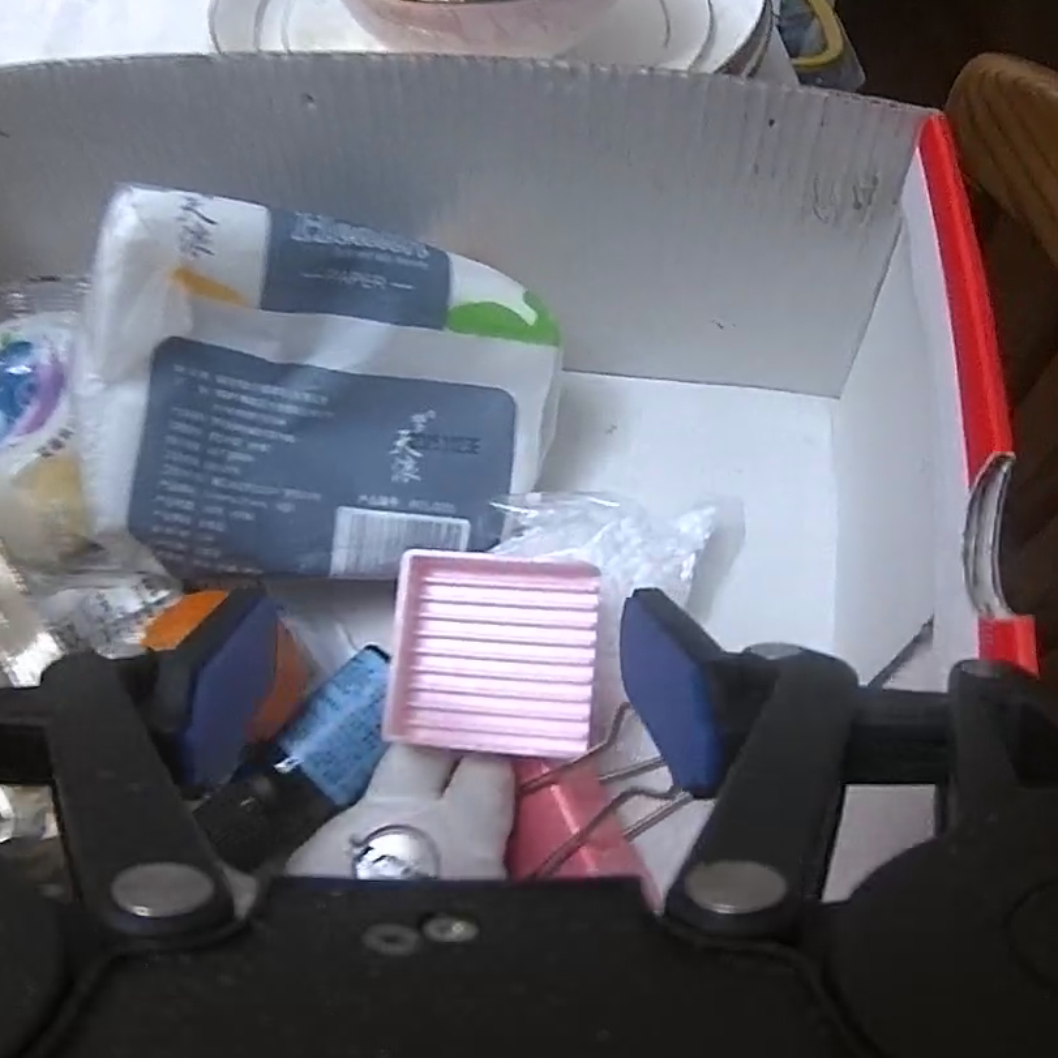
Teleop here, how wide is the pink ribbed square box so I can set the jaws in meters?
Answer: 0.043
